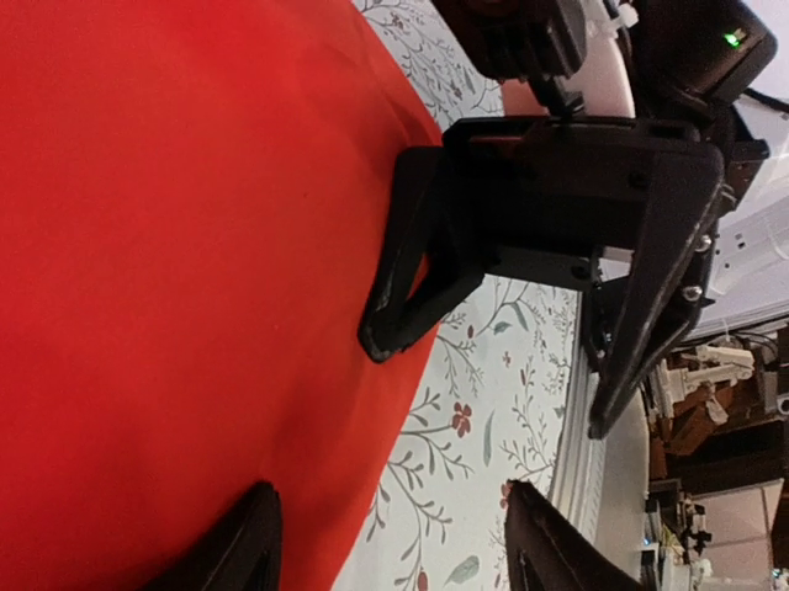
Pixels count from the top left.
Input: the red cloth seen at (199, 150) relative to the jaws, all three axes please
[centimetres] Answer in JSON. Count right and up and forward as positive.
Output: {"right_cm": -4.8, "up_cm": 7.8, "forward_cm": 3.7}
